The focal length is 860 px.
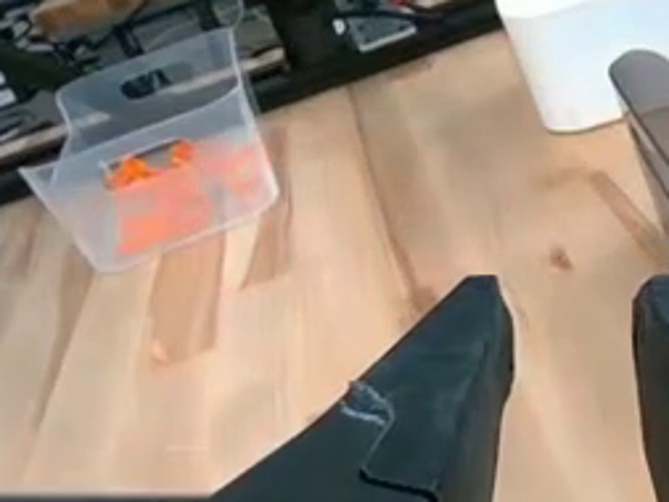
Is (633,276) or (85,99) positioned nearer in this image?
(633,276)

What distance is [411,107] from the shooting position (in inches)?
24.68

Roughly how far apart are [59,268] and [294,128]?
19.2cm

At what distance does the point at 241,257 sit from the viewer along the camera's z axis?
0.53 meters

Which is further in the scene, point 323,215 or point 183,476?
point 323,215

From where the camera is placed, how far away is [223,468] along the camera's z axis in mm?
370

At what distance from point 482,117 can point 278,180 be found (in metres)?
0.14

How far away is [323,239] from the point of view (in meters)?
0.51

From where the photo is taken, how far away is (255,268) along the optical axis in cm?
50.5

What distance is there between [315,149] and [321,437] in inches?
22.07

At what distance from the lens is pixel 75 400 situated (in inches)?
18.12

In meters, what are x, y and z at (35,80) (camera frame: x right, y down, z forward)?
(-0.230, -0.136, 0.723)

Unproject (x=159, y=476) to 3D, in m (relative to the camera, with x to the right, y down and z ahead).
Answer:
(-0.069, 0.092, 0.383)

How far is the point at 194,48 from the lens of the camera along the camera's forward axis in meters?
0.70

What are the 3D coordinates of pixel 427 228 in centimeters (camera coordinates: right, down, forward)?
(5.1, -1.2, 46.9)

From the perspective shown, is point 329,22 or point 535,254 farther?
point 329,22

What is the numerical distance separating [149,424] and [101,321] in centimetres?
12.1

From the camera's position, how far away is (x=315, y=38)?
71.6cm

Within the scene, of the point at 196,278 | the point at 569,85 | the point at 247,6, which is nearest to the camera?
the point at 569,85

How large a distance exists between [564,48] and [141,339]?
280 millimetres

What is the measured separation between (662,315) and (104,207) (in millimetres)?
492

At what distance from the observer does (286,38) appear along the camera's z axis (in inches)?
28.21

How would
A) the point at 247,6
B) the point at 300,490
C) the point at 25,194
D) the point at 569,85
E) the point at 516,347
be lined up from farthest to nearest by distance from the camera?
1. the point at 25,194
2. the point at 247,6
3. the point at 569,85
4. the point at 516,347
5. the point at 300,490
